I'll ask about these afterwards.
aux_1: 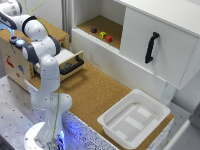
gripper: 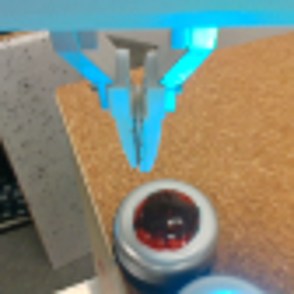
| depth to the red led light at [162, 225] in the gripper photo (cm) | 22.4 |
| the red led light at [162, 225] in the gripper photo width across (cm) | 3.7 |
